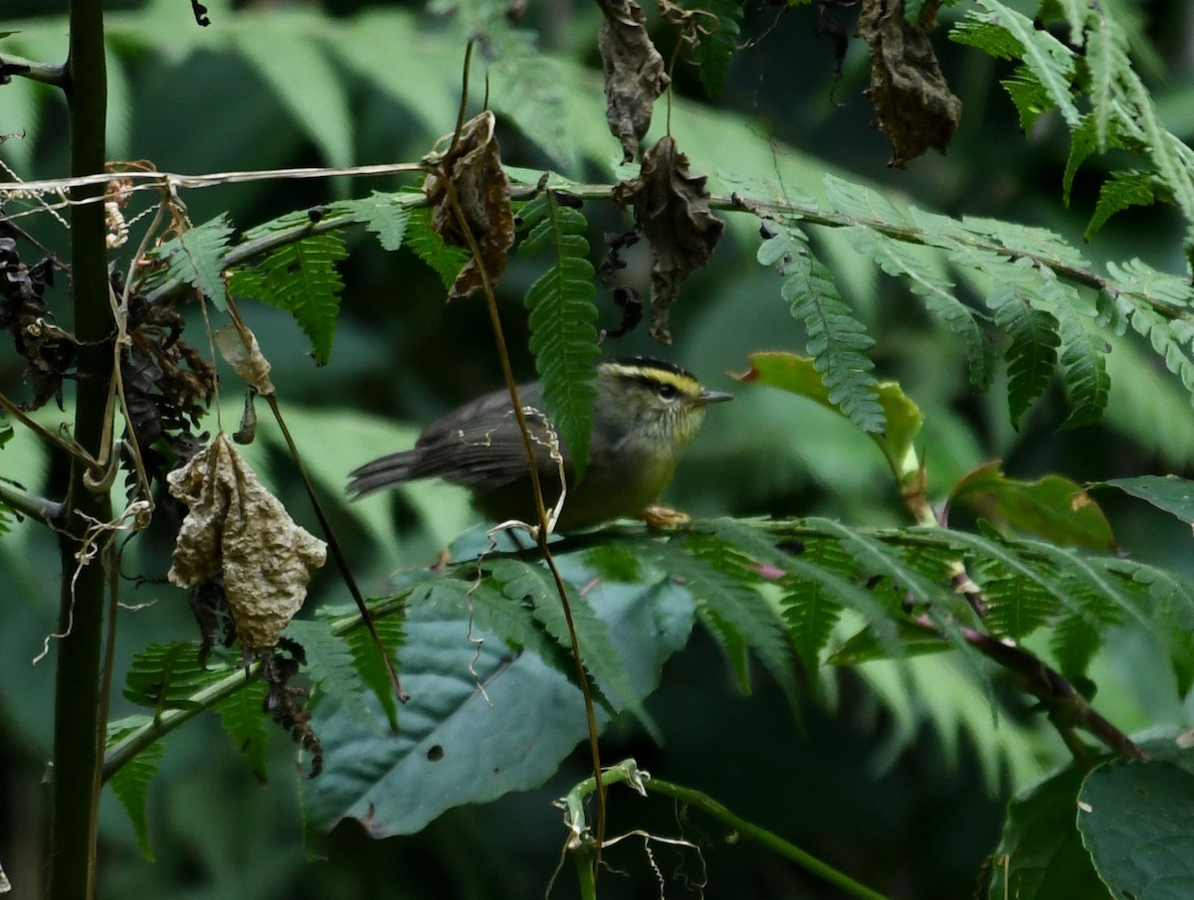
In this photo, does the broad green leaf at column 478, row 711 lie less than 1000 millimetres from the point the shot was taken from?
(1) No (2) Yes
2
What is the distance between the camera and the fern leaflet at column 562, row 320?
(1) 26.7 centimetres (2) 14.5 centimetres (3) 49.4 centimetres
3
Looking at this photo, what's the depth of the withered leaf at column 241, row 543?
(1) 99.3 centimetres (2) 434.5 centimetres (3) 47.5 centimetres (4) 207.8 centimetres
3
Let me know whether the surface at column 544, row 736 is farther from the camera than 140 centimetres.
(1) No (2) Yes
1
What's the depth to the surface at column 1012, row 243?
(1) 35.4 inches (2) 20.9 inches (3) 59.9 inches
2
